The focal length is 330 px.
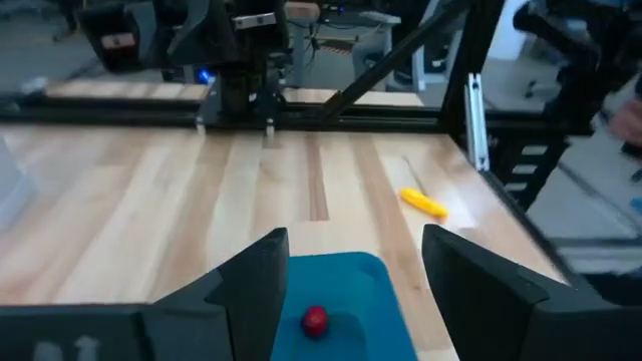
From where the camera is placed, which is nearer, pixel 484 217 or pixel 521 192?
pixel 484 217

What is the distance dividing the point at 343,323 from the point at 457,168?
1.061 ft

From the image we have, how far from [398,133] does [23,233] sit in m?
0.52

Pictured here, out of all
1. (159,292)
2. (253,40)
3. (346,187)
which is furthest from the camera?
(346,187)

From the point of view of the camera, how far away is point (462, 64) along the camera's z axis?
51.4cm

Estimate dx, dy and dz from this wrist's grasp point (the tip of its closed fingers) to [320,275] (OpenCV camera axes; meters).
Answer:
(-0.013, 0.054, 0.149)

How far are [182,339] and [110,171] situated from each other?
1.520 feet

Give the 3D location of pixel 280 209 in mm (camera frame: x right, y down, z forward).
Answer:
(-53, 31, 393)

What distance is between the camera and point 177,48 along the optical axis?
275mm

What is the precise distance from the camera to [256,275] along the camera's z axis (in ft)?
0.24

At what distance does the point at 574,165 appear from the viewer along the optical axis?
227.4 centimetres

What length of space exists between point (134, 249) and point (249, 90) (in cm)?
28.9

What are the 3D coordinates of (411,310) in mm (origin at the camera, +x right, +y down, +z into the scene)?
(80, 115, 295)

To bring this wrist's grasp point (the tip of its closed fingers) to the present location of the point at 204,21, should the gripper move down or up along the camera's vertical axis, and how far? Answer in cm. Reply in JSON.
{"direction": "up", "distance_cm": 16.1}

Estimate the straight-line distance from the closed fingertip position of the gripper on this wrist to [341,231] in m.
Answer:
0.26

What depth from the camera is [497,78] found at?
3.18 meters

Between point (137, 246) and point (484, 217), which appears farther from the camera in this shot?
point (484, 217)

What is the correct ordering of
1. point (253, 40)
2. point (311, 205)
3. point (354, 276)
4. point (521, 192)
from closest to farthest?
point (354, 276)
point (253, 40)
point (311, 205)
point (521, 192)

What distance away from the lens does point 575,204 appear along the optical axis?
1.91 metres

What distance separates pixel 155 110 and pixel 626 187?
108.32 inches

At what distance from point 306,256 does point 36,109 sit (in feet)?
1.80

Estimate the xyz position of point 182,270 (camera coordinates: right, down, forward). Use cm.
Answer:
(-13.6, 8.3, 31.0)

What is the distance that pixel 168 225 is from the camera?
0.36 meters

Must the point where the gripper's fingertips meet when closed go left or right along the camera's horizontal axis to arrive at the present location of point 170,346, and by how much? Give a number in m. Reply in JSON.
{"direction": "left", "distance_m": 0.030}

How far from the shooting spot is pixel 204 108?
0.54 metres

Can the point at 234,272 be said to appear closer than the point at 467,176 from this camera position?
Yes

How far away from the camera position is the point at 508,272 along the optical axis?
71mm
